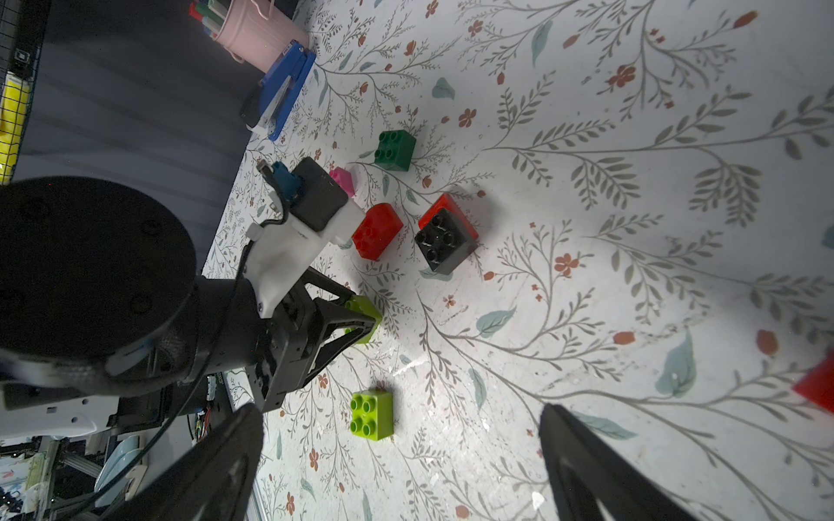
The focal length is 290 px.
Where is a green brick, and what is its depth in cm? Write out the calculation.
Location: (394, 150)
Edge pixels: (378, 145), (412, 154)
Span in pixels = sqrt((412 - 378)**2 + (154 - 145)**2) = 35 px
Physical span ~ 3.5 cm
Distance from the camera = focal length * physical span / span in pixels = 290 * 3.5 / 35 = 29.0 cm
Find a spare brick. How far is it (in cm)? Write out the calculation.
Location: (372, 413)
Edge pixels: (351, 414), (394, 414)
Span in pixels = 394 - 351 = 43 px
Physical span ~ 3.7 cm
Distance from the camera = focal length * physical span / span in pixels = 290 * 3.7 / 43 = 25.0 cm
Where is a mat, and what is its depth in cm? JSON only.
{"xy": [633, 270], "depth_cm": 16.4}
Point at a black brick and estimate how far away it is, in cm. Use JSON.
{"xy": [444, 242], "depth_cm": 20.2}
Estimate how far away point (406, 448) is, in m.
0.24
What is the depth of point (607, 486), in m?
0.07
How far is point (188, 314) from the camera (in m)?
0.16
